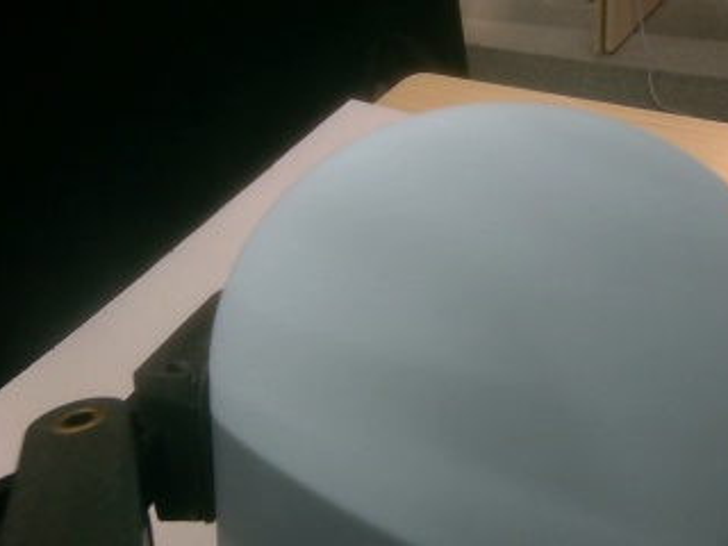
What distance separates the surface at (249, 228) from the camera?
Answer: 45.8 centimeters
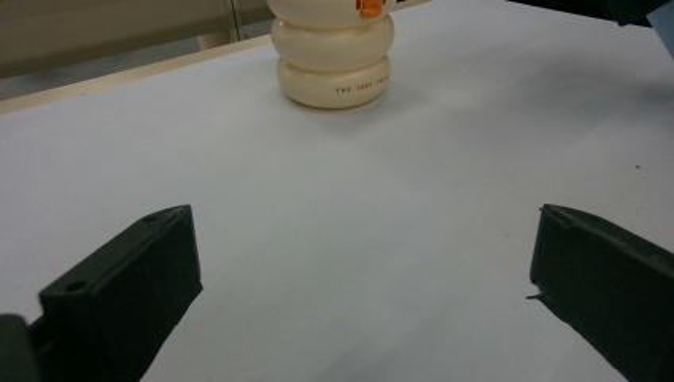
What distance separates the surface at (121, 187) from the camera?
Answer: 22.8 centimeters
